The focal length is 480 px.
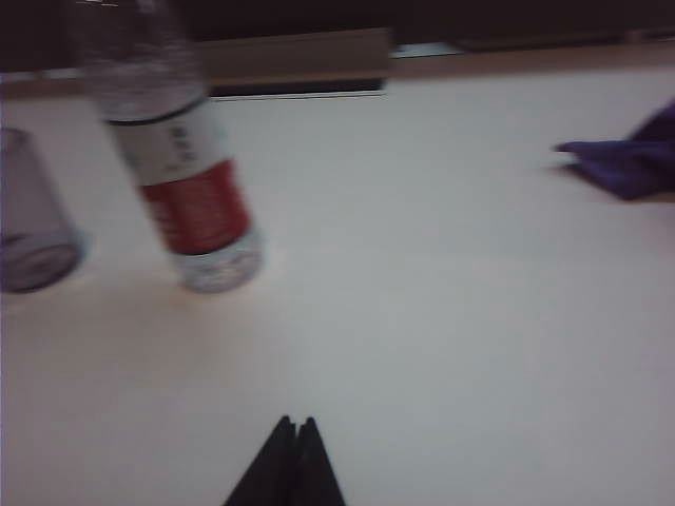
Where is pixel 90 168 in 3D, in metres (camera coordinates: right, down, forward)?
(-0.285, -0.094, 0.542)

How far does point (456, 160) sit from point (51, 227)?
1.115ft

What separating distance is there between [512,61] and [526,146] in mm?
255

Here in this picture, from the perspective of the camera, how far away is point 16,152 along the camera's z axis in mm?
321

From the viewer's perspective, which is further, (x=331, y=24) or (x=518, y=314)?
(x=331, y=24)

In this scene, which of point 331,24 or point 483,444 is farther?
point 331,24

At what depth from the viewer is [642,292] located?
0.281 m

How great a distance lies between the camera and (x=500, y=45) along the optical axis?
68.2 cm

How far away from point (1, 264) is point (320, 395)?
0.258 m

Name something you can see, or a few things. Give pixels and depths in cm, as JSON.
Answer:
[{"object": "bottle", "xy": [185, 170], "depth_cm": 27.7}]

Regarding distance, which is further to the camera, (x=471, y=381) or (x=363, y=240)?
(x=363, y=240)

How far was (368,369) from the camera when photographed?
263 millimetres

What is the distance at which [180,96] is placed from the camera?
25.9 centimetres

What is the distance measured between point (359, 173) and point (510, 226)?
0.512 ft

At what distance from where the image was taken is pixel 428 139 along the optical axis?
1.596 feet

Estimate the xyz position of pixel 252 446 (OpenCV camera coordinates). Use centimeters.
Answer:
(-4.4, 9.5, 23.5)

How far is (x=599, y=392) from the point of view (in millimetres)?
233

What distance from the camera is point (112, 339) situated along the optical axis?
0.310 meters
